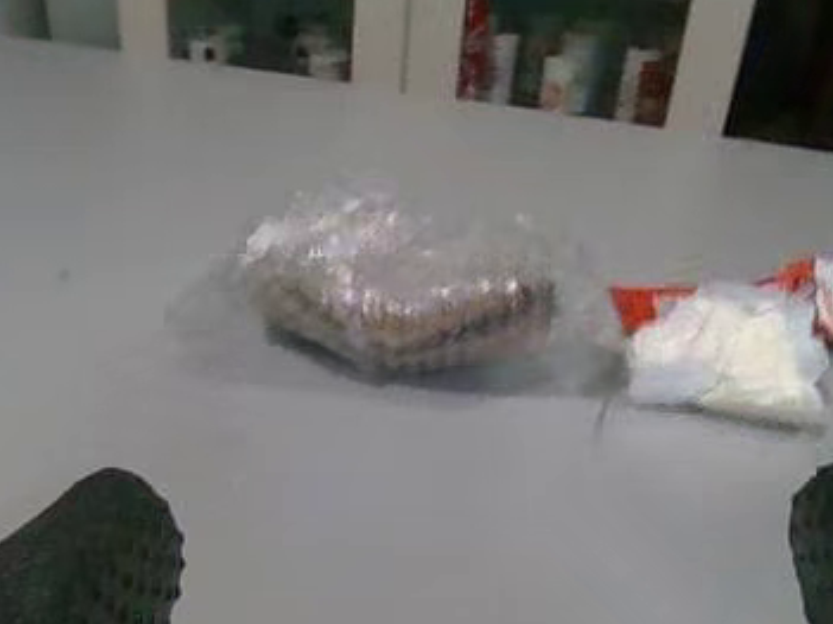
how long the plastic bag @ (734, 349) is? Measure in millimetres.

65 mm.

